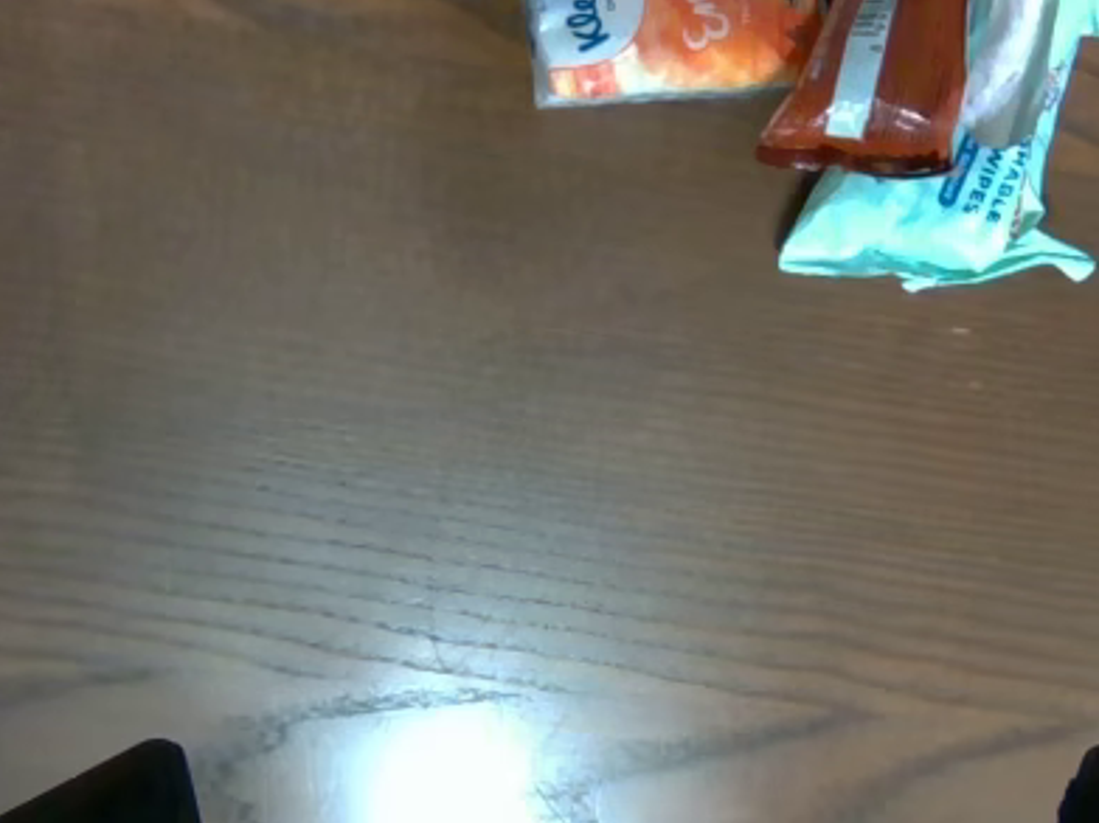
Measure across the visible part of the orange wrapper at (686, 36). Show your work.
Real span ≈ 7.1 cm
Edge pixels: (532, 36), (813, 36)
Apparent span = 813 - 532 = 281 px
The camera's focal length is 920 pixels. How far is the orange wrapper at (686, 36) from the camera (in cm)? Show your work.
Distance = focal length · real span / apparent span = 920 · 7.1 / 281 = 23.2 cm
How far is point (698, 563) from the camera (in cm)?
28.5
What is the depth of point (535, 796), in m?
0.293
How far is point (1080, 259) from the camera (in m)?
0.246
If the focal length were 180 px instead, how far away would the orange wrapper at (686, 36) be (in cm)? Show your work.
Distance = focal length · real span / apparent span = 180 · 7.1 / 281 = 4.5 cm
